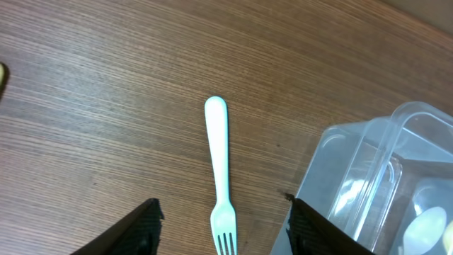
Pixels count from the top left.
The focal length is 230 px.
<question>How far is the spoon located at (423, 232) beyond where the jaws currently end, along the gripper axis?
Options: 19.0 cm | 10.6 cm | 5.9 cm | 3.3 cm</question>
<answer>10.6 cm</answer>
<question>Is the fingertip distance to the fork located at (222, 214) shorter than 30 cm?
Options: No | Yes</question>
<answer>Yes</answer>
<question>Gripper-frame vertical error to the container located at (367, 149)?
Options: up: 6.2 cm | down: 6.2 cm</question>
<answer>down: 6.2 cm</answer>
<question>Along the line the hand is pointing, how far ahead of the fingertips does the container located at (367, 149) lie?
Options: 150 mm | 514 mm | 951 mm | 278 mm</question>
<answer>150 mm</answer>
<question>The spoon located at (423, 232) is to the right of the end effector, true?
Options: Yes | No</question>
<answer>Yes</answer>
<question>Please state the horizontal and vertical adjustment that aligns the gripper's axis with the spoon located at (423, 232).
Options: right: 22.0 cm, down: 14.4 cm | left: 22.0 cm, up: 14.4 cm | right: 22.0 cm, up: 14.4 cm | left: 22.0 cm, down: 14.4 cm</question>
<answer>right: 22.0 cm, down: 14.4 cm</answer>
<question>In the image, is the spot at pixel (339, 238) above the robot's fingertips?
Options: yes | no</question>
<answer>no</answer>
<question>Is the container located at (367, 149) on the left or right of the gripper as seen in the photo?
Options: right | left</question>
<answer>right</answer>
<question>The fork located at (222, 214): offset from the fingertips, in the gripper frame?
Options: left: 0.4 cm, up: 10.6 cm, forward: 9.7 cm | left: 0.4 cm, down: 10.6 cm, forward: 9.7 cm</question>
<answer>left: 0.4 cm, down: 10.6 cm, forward: 9.7 cm</answer>
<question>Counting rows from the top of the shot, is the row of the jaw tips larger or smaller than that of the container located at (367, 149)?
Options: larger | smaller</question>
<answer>larger</answer>
